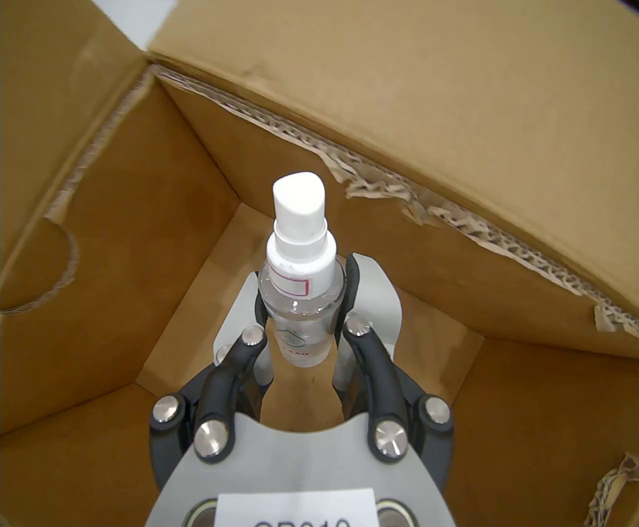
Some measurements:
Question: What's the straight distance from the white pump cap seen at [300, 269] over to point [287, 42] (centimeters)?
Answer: 10.1 centimeters

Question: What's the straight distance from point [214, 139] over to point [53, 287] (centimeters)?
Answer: 12.0 centimeters

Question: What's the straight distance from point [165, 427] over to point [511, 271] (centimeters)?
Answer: 14.7 centimeters

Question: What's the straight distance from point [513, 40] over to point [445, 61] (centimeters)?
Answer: 3.3 centimeters

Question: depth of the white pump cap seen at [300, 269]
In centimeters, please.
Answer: 7.5 centimeters

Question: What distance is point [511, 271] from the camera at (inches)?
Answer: 4.5 inches

